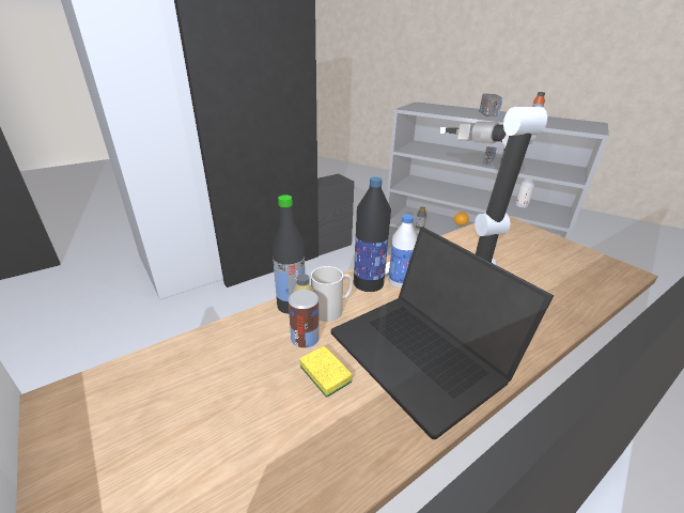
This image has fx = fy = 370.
[request] Which is farther out, the spot at pixel (473,409) or the bottle seen at (402,250)?
[reply] That would be the bottle seen at (402,250).
[request] Which is farther out, the sponge seen at (326,371) or the laptop seen at (447,333)?
[reply] That would be the laptop.
[request] Which is farther out, the spot at pixel (36,495) or the spot at pixel (294,14)?
[reply] That would be the spot at pixel (294,14).
[request] Which is farther out, the spot at pixel (166,311) or the spot at pixel (339,302)?
[reply] That would be the spot at pixel (166,311).
